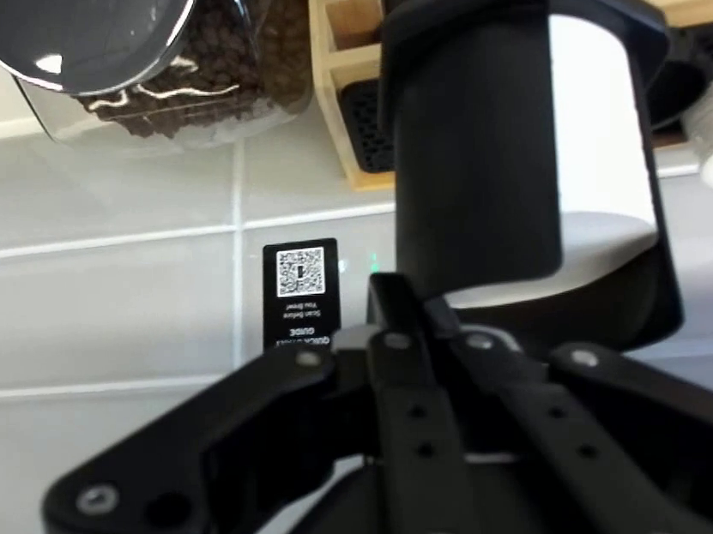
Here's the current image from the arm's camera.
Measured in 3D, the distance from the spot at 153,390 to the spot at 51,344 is 0.09 meters.
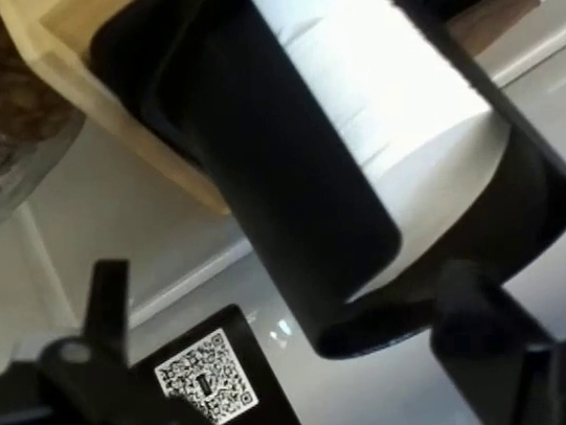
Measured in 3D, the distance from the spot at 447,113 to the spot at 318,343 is 0.06 meters.
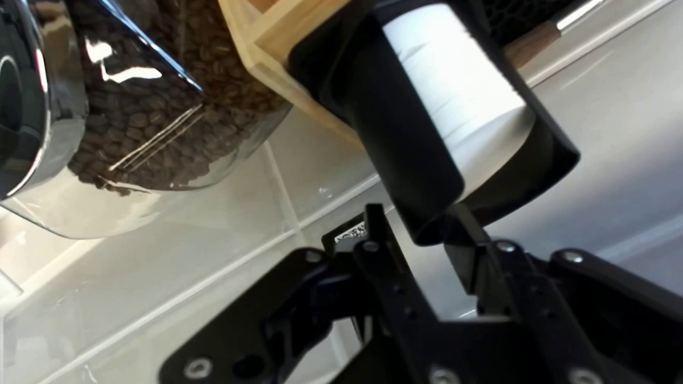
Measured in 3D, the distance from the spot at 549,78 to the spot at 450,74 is 0.13 meters.
